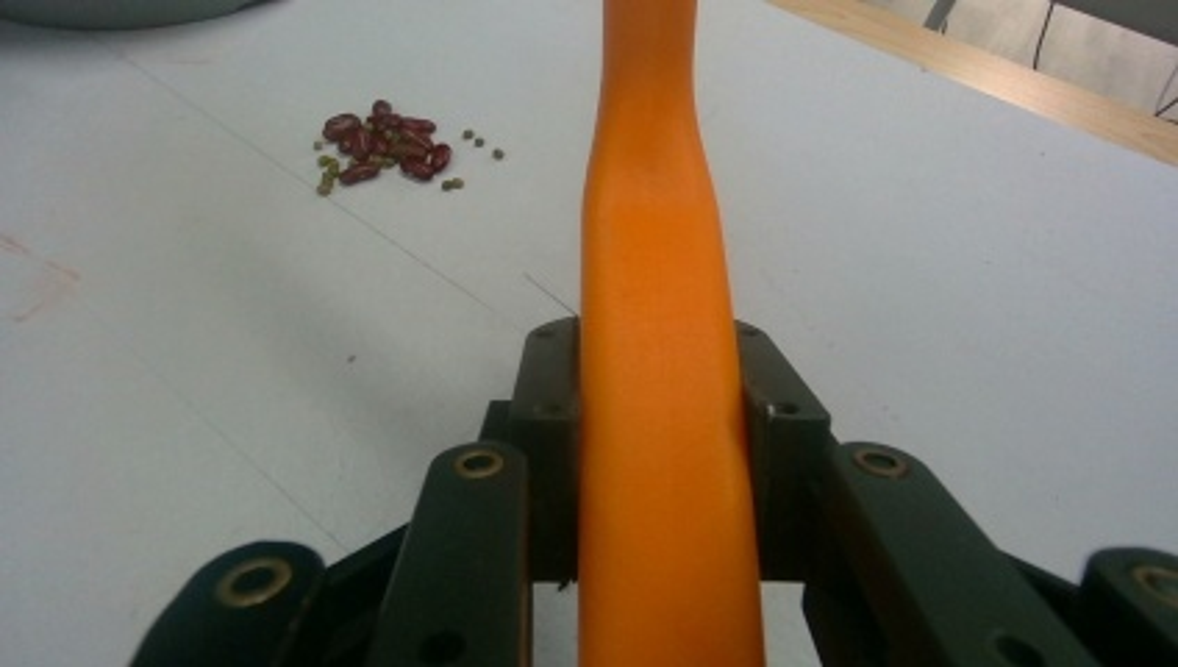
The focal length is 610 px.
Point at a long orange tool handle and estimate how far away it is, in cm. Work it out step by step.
Pixel: (654, 279)
Edge pixels: (582, 333), (734, 333)
Size in the image = 734 - 582 = 152 px
Real size ≈ 2.3 cm
Distance = focal length × real size / size in the image = 610 × 2.3 / 152 = 9.2 cm
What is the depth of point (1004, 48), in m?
1.676
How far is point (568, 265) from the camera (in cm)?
24.4
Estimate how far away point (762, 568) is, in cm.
8.2
